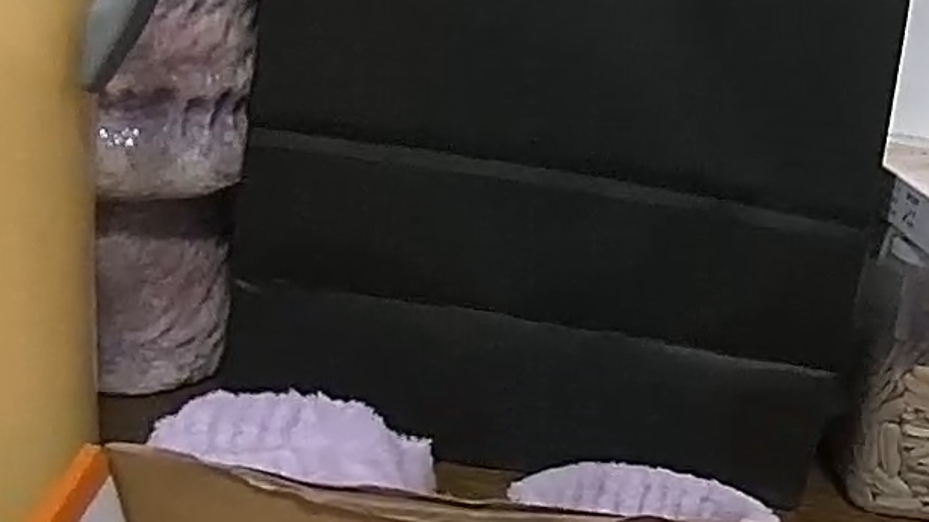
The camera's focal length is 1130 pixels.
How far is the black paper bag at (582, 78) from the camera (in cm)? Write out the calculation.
True size ≈ 25.0 cm
Opposite edges: (258, 37), (887, 118)
Size in pixels = √((887 - 258)² + (118 - 37)²) = 634 px
Depth = focal length · true size / size in pixels = 1130 · 25.0 / 634 = 44.6 cm
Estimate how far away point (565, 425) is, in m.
0.466
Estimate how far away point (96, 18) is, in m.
0.312
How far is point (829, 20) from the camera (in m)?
0.399
